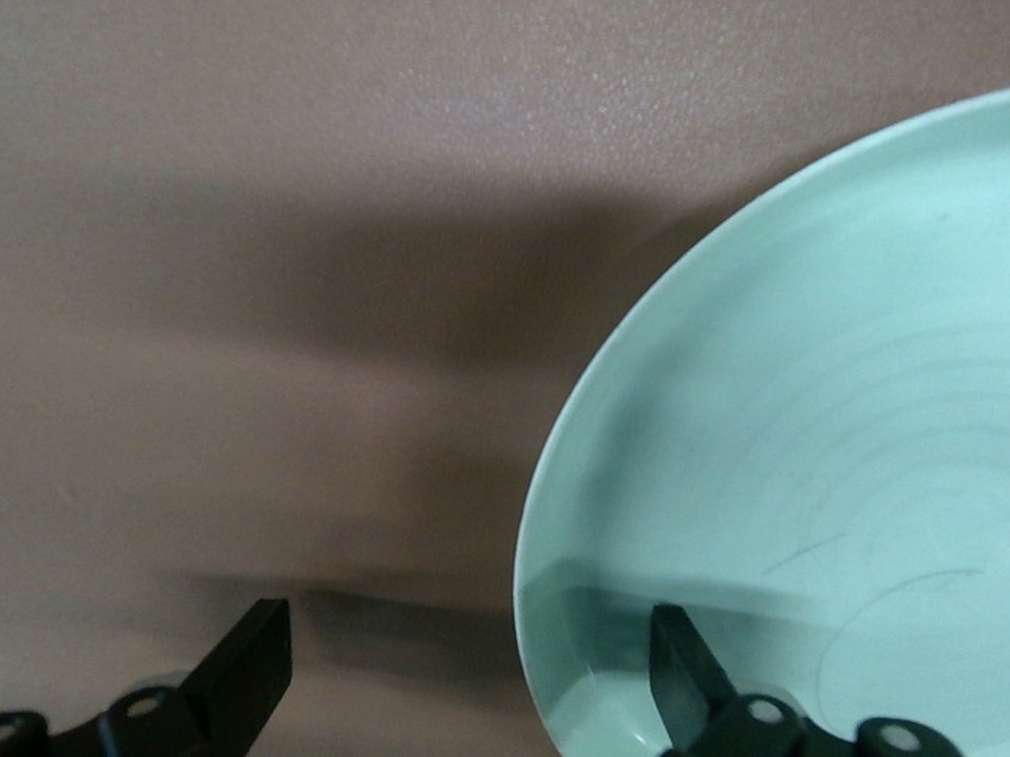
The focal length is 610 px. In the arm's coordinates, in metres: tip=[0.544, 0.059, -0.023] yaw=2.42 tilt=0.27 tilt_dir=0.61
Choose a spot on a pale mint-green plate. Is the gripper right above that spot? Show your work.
Pale mint-green plate: pixel (777, 458)
Where the gripper would land: (471, 616)
Gap right in the picture ≈ 0.069 m
Gap up in the picture ≈ 0.054 m
Picture right, in the arm's axes = (cos(yaw), sin(yaw)) = (cos(2.42), sin(2.42)) = (-0.751, 0.661)
Picture up, in the arm's axes = (-sin(yaw), cos(yaw)) = (-0.661, -0.751)
Move = gap right · picture right + gap up · picture up = 0.069 · (-0.751, 0.661) + 0.054 · (-0.661, -0.751) = (-0.088, 0.005) m
Goal = tip + move = (0.544, 0.059) + (-0.088, 0.005) = (0.456, 0.064) m
Distance to move = √((-0.088)² + 0.005²) = 0.088 m
Lined up (within 0.02 m)? 0.088 ≥ 0.02, so no
